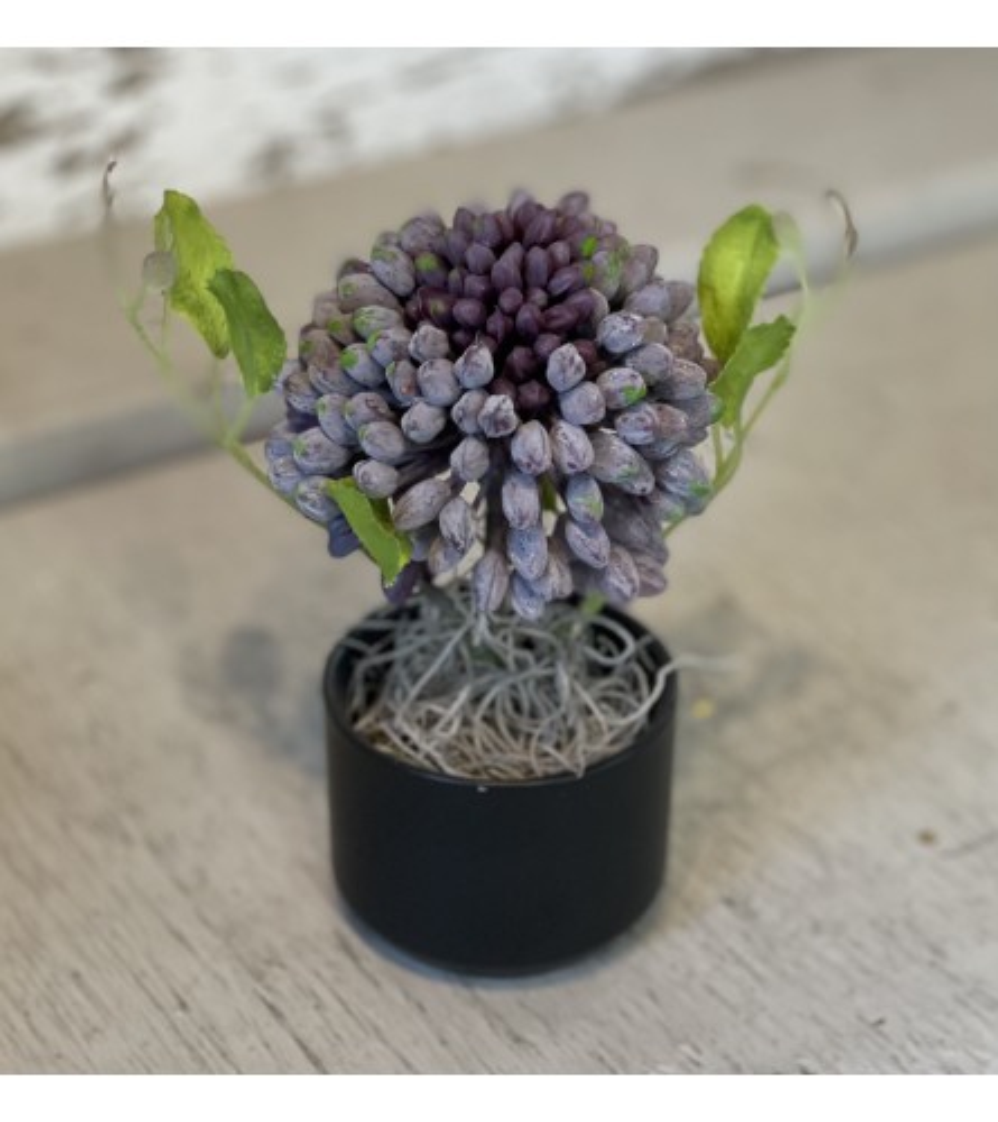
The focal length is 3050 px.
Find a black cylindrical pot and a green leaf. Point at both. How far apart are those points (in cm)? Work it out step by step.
Black cylindrical pot: at (499, 842), depth ≈ 70.0 cm
Green leaf: at (193, 265), depth ≈ 68.6 cm
Offset across the image ≈ 14.8 cm
Depth offset = 70.0 - 68.6 = 1.4 cm
Straight-line distance = √(offset across the image² + depth offset²) = √(14.8² + 1.4²) = 14.9 cm
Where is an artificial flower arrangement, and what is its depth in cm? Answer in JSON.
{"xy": [499, 541], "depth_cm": 68.4}
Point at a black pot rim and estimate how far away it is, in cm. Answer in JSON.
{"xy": [503, 784], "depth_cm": 69.2}
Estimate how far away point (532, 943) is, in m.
0.716
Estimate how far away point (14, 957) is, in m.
0.730
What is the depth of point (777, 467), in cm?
95.4
